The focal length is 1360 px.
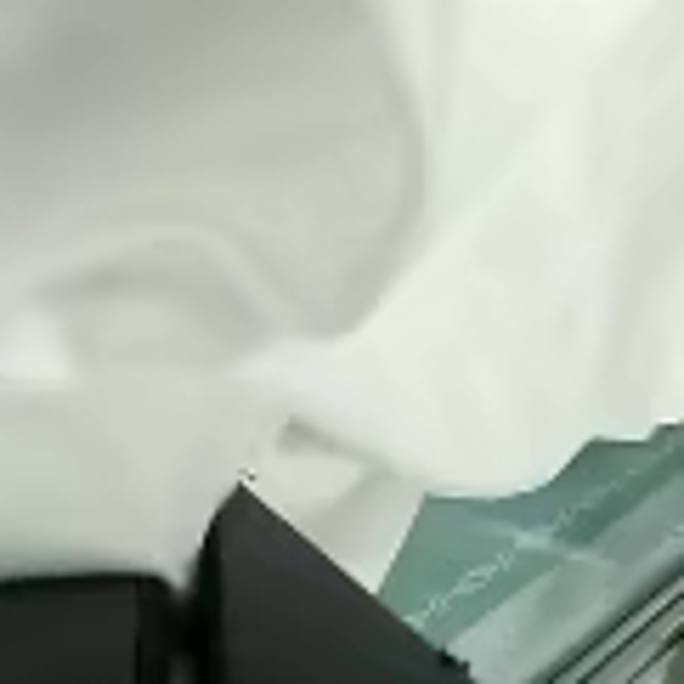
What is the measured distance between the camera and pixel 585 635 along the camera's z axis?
0.506 metres

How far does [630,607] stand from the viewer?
0.533 meters

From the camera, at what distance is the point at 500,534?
0.413 meters

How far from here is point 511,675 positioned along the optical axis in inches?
18.35

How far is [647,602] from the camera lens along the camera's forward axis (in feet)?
1.765

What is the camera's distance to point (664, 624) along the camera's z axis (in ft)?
1.788

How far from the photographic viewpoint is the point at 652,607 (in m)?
0.536
